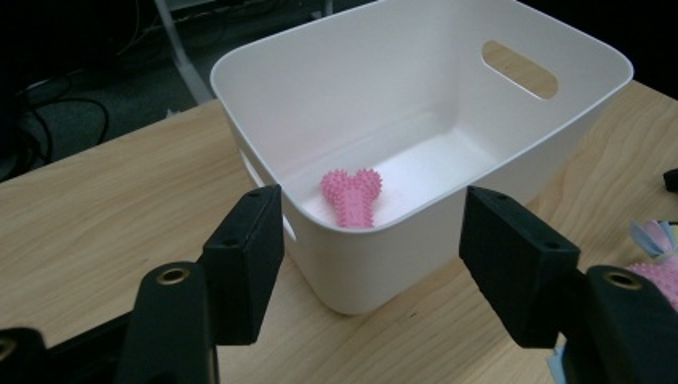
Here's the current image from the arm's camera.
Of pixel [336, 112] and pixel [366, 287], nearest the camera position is pixel [366, 287].
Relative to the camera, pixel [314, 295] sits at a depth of 11.4 in.
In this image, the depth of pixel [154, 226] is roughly 12.9 in.
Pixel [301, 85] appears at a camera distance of 11.8 in.
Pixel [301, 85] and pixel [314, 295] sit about 7.1 in from each other.
